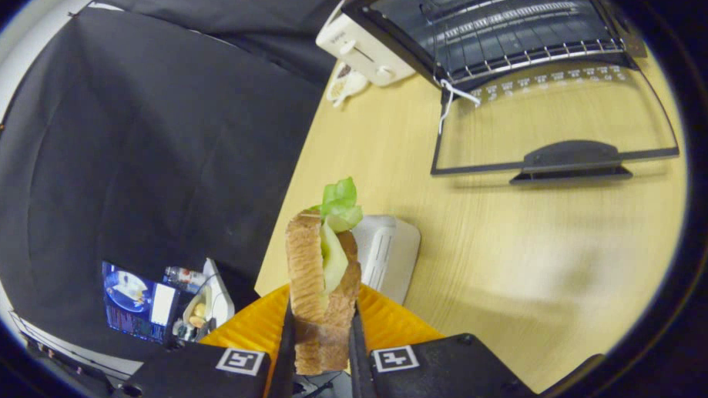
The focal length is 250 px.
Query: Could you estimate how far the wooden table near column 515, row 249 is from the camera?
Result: The depth is 0.183 m.
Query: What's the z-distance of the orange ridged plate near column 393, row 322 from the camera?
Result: 0.095 m or so.
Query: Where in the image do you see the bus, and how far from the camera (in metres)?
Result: The camera can't see the bus from here.
